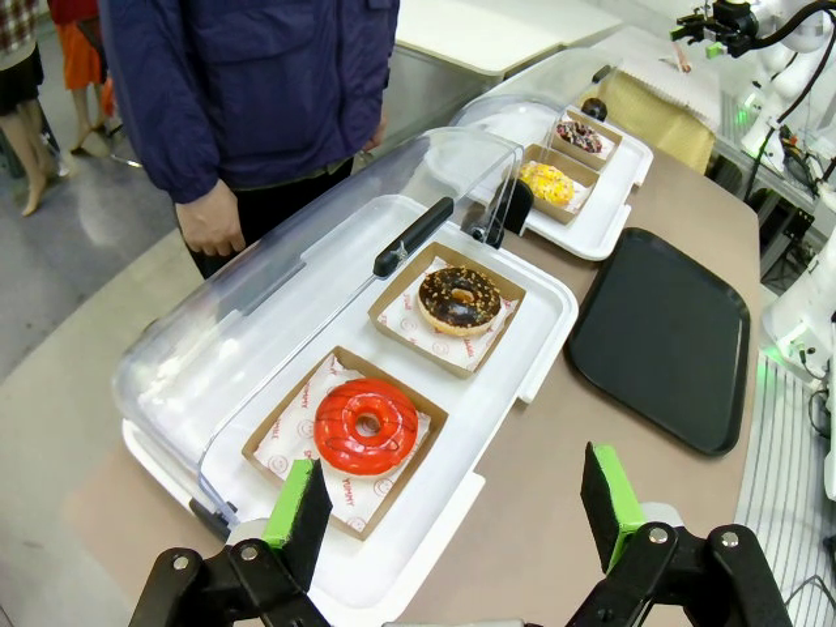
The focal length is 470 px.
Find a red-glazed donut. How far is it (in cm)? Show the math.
Pixel: (367, 453)
Edges: (315, 427), (417, 427)
Size in the image = 417 - 315 = 102 px
Physical size: about 9.1 cm
Distance = focal length * physical size / size in the image = 470 * 9.1 / 102 = 41.9 cm
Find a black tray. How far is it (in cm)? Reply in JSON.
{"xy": [660, 336], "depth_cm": 58.5}
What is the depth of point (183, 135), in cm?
46.4
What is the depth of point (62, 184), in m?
1.888
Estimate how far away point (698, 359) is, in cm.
57.1
